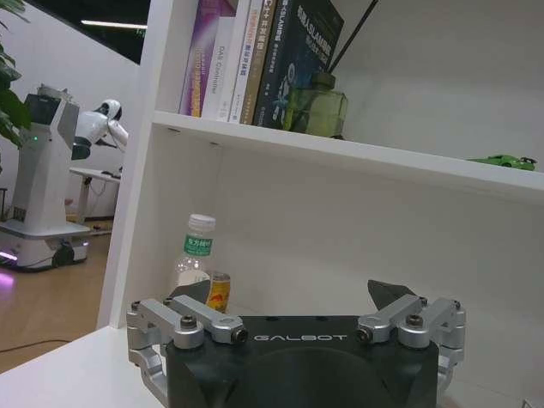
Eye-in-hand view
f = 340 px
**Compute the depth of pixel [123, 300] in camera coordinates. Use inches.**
It's about 20.6 inches away.

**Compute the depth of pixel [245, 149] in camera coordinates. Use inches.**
It's about 25.8 inches away.

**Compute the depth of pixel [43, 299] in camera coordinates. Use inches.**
It's about 81.8 inches away.

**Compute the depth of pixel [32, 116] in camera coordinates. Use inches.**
It's about 93.3 inches away.

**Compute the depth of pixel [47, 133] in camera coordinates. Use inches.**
It's about 92.7 inches away.

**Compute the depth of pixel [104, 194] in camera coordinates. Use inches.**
It's about 162.4 inches away.

